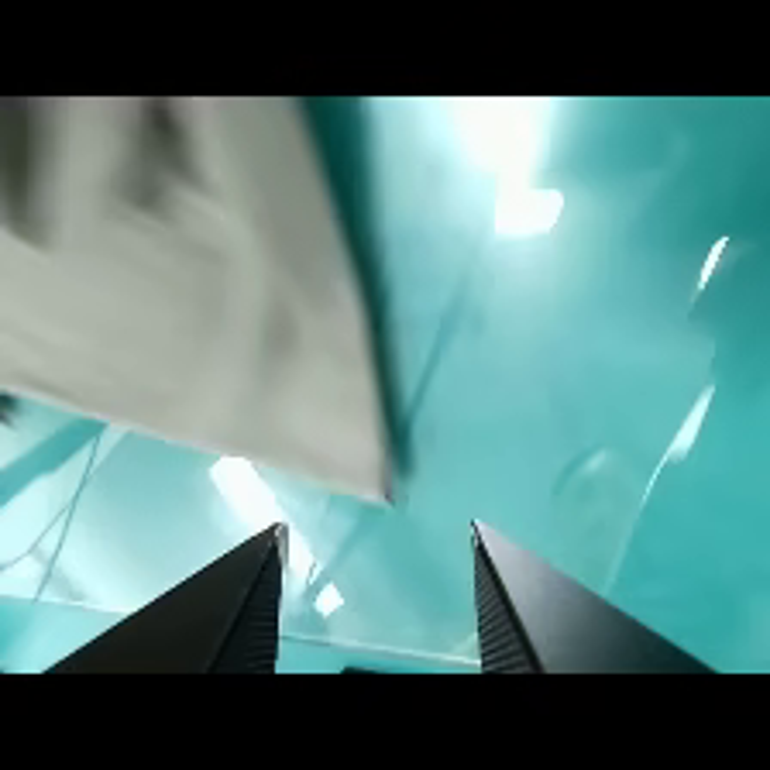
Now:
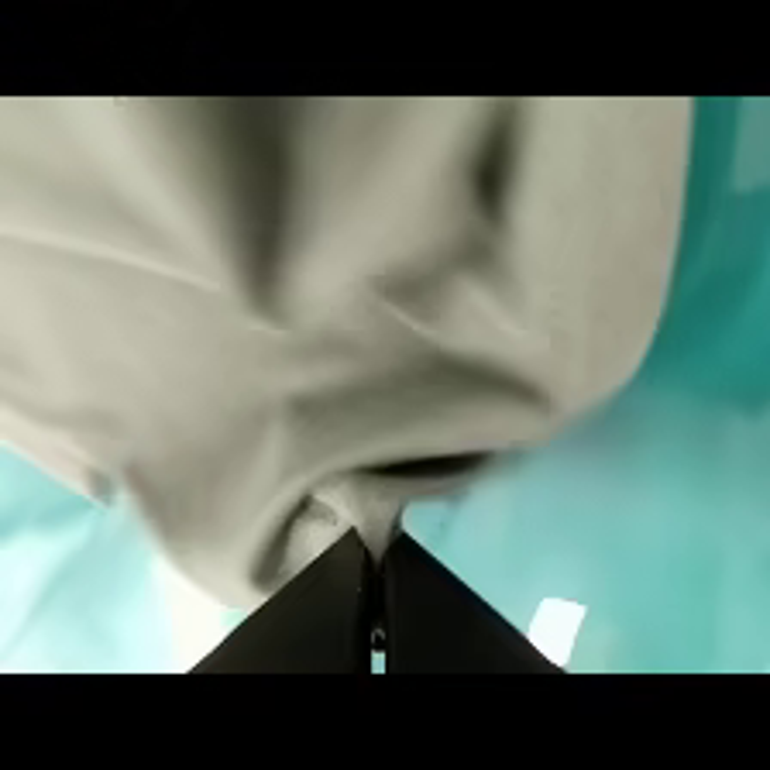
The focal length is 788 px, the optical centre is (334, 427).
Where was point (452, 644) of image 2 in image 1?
on the gripper
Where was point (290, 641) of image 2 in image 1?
on the gripper
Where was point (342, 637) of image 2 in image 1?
on the gripper
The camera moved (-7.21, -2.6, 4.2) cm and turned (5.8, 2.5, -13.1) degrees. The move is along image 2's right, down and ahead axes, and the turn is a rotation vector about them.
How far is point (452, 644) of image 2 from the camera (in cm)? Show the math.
Match in image 1: it moves with the camera, so can't triangulate
Depth by eye: about 11.3 cm
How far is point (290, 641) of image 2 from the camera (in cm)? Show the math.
Match in image 1: it moves with the camera, so can't triangulate
Depth by eye: about 11.2 cm
